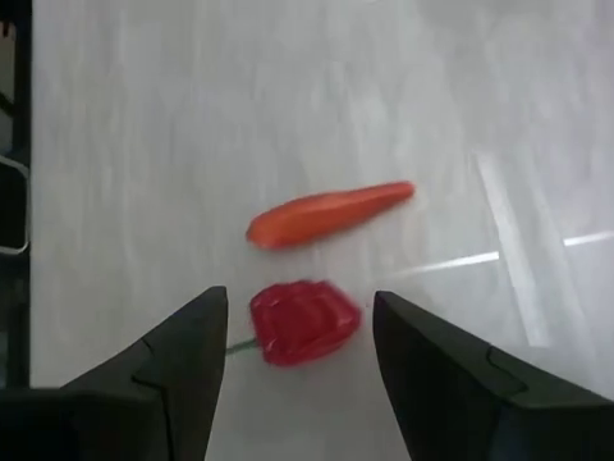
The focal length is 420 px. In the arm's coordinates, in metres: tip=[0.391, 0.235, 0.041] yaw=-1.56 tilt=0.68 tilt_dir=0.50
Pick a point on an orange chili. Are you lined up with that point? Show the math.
Orange chili: pixel (330, 213)
Going straight down, the gripper lands at: (324, 307)
Error right in the picture ≈ 0.001 m
Error up in the picture ≈ 0.033 m
Picture right, in the arm's axes = (cos(yaw), sin(yaw)) = (cos(-1.56), sin(-1.56)) = (0.011, -1.000)
Picture up, in the arm's axes = (-sin(yaw), cos(yaw)) = (1.000, 0.011)
Move = error right · picture right + error up · picture up = 0.001 · (0.011, -1.000) + 0.033 · (1.000, 0.011) = (0.033, -0.001) m
New position = tip + move = (0.391, 0.235) + (0.033, -0.001) = (0.424, 0.234) m
Length of the move = √(0.033² + (-0.001)²) = 0.033 m
Lined up (within 0.02 m)? 0.033 ≥ 0.02, so no
